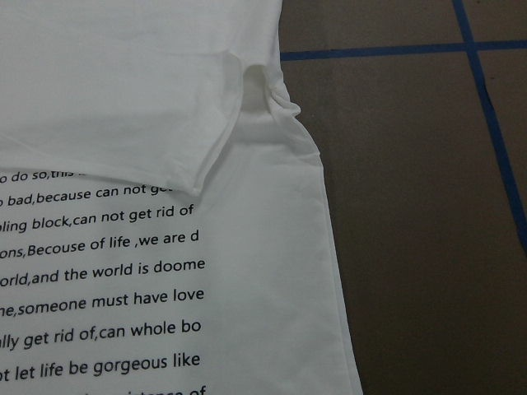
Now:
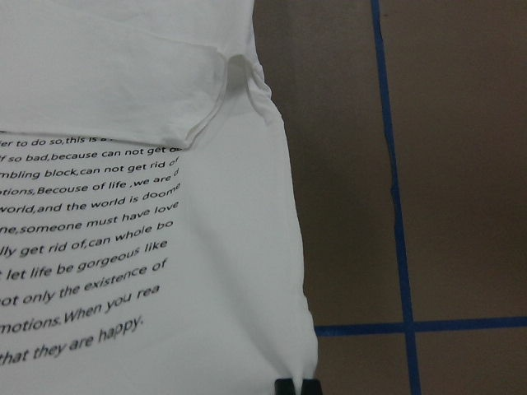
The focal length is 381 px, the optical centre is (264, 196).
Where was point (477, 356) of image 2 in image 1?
out of view
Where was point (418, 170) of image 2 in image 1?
out of view
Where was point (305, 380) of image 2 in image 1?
out of view
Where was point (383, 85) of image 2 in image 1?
[505, 165]
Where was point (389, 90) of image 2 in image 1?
[514, 173]
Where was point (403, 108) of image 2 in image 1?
out of view
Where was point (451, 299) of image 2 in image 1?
out of view
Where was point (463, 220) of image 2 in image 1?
out of view
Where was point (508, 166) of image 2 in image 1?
out of view
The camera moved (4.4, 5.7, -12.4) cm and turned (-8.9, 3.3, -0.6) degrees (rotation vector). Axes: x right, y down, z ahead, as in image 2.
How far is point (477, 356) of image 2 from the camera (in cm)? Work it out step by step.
Same point in image 1: out of view, so can't triangulate
Depth by eye ~ 37.8 cm
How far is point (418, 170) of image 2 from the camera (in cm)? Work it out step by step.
Same point in image 1: out of view, so can't triangulate
Depth by eye ~ 41.9 cm
